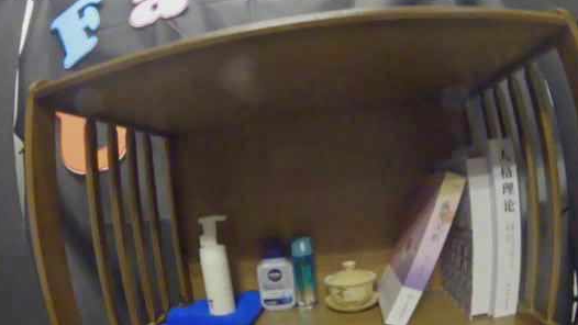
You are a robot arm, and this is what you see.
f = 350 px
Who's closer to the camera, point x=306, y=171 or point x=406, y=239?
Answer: point x=406, y=239
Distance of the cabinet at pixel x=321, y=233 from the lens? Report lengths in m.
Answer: 0.572 metres
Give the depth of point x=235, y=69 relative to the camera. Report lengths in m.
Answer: 0.335 metres
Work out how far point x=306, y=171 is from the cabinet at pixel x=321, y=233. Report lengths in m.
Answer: 0.119 metres
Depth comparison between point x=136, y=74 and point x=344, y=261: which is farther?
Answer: point x=344, y=261
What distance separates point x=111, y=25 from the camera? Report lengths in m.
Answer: 1.062 metres
